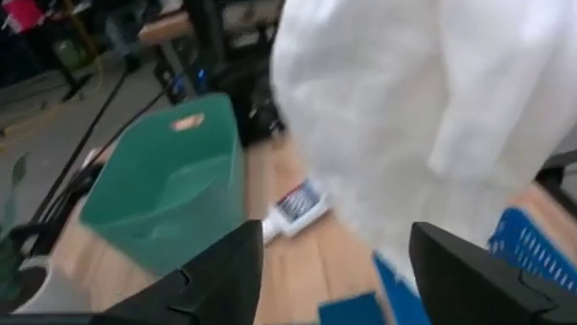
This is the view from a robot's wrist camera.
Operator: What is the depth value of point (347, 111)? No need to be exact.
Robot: ~171mm
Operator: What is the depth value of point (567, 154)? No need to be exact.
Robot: ~1540mm
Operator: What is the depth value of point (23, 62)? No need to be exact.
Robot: ~4482mm
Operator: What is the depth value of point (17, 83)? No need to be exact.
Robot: ~4696mm
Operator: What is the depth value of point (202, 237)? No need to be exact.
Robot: ~464mm
